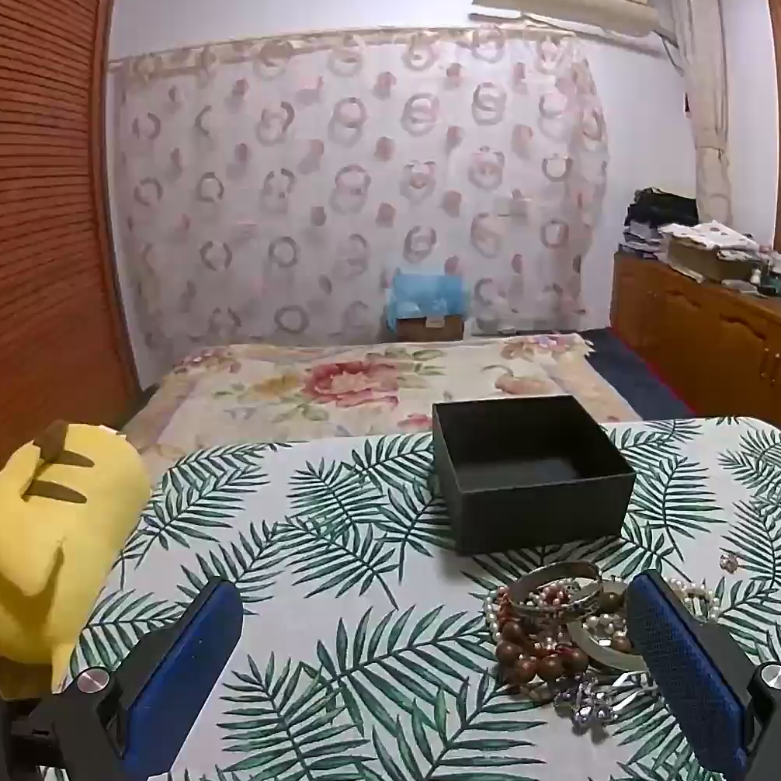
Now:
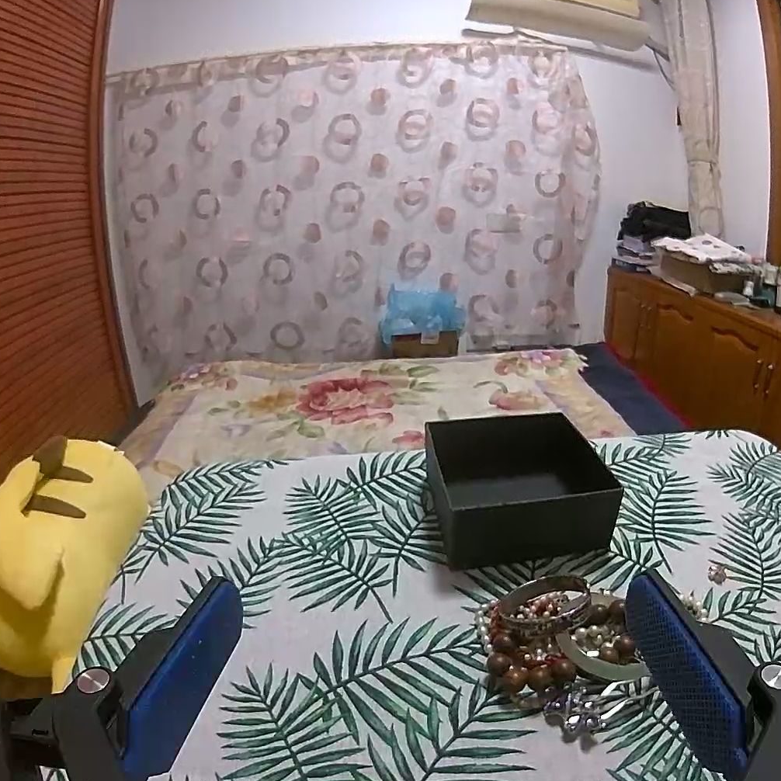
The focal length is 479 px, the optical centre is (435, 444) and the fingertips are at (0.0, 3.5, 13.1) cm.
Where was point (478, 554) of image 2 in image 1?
[487, 539]
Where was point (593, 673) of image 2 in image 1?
[605, 663]
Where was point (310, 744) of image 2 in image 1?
[313, 736]
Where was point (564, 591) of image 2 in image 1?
[574, 577]
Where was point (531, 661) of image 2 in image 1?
[541, 650]
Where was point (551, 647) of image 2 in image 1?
[562, 635]
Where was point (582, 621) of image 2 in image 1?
[594, 609]
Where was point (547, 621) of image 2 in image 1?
[558, 608]
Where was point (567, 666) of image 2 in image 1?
[579, 655]
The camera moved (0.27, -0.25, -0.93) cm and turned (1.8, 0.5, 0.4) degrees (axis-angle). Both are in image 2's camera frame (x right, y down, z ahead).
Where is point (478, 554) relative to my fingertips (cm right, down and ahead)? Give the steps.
In image 1: (487, 539)
Lens distortion: small
With the camera's turn undone = (487, 539) rotated by (-1.8, -0.5, -0.4) degrees = (484, 554)
Parallax in x = 484 - 478 = 6 px, too small to triangulate
Depth by eye ≈ 33.0 cm
Right of the camera ≈ 3.0 cm
Down from the camera ≈ 7.8 cm
From the fingertips = (right, down, depth) - fingertips = (3.0, 7.8, 33.0) - (0.0, 3.5, 13.1) = (3.0, 4.3, 19.9) cm
If I closed now, would that point be between the fingertips? no
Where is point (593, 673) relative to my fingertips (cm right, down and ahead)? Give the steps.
In image 1: (605, 663)
Lens distortion: too large to triangulate
Depth by eye ≈ 22.9 cm
Right of the camera ≈ 8.6 cm
Down from the camera ≈ 12.5 cm
From the fingertips = (right, down, depth) - fingertips = (8.6, 12.5, 22.9) - (0.0, 3.5, 13.1) = (8.6, 9.0, 9.8) cm
If I closed now, would that point be between the fingertips? no
